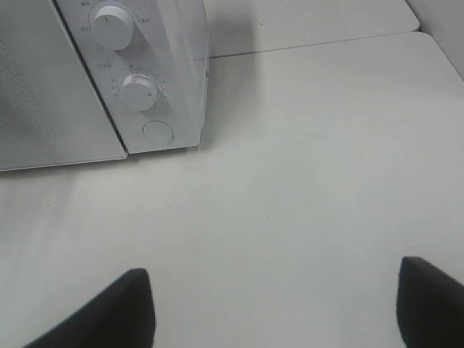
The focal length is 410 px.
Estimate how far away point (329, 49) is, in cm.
65.1
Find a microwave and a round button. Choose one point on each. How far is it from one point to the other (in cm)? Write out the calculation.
Microwave: pixel (104, 78), depth ≈ 43.9 cm
Round button: pixel (158, 132), depth ≈ 49.1 cm
Difference in the image plane ≈ 6.5 cm
Depth difference = 49.1 - 43.9 = 5.2 cm
Total distance = √(difference in the image plane² + depth difference²) = √(6.5² + 5.2²) = 8.3 cm
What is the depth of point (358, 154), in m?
0.49
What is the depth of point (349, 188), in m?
0.46
